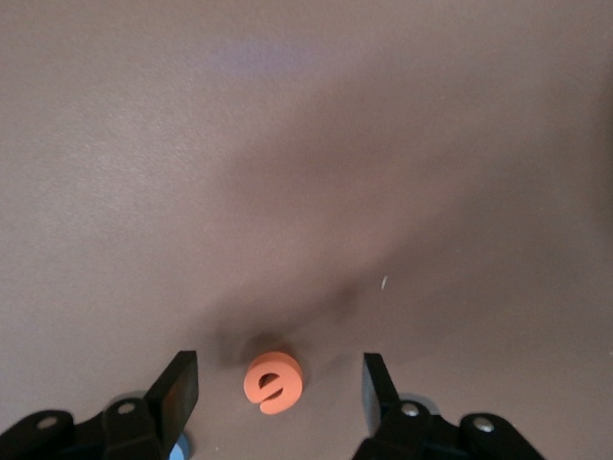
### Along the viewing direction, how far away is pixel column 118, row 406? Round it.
I'd say 11 centimetres.

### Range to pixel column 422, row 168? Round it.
About 15 centimetres.

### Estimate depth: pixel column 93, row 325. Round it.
It's about 17 centimetres away.

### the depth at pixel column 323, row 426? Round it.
I'd estimate 18 centimetres.

